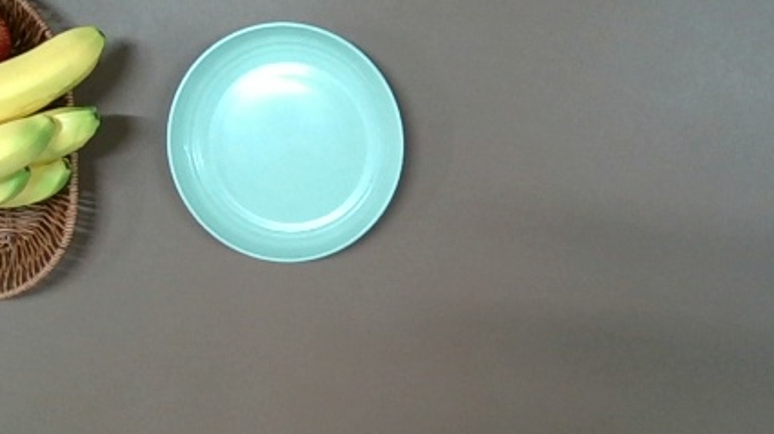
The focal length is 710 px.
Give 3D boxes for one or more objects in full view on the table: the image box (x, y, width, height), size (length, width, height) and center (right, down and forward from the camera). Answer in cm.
1. turquoise plate: [167, 22, 236, 239]; [19.3, 19.3, 1.9]; [-8.6, -6.3, 60.4] cm

